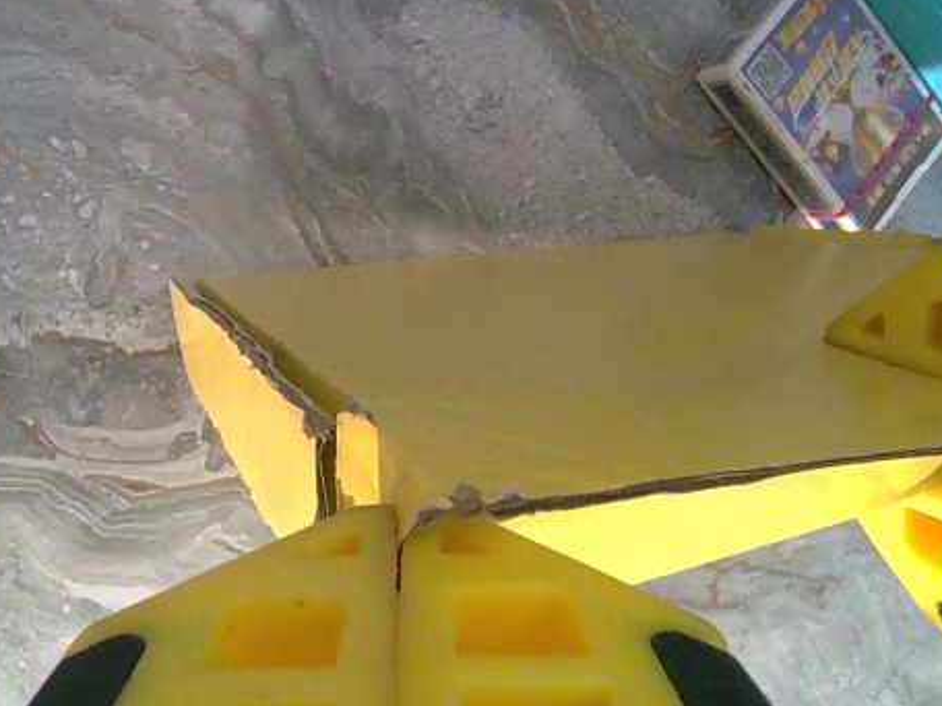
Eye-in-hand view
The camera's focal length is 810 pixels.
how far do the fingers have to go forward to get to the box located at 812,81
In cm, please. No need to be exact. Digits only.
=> 21
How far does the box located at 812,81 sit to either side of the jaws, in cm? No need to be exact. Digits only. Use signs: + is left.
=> -15
